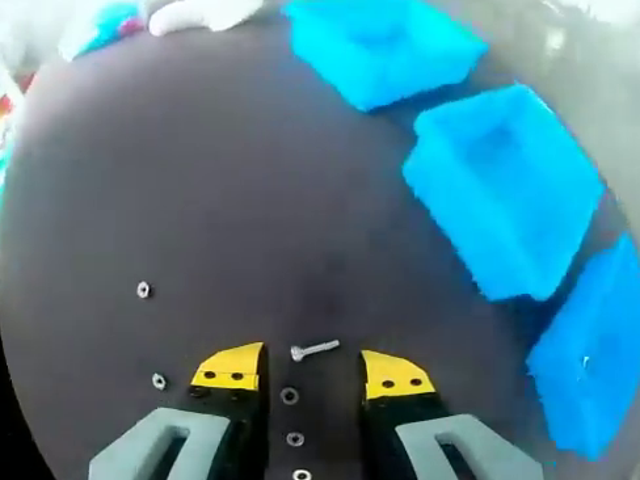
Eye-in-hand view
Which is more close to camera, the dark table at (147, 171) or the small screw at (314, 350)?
the small screw

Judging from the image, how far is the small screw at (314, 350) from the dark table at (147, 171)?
about 16.0 cm

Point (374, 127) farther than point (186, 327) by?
about 5.9 cm

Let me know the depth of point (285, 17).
about 24.8 cm

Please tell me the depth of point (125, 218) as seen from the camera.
about 15.2 cm

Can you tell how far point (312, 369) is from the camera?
about 13.7 cm

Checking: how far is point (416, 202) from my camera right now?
about 17.7 cm

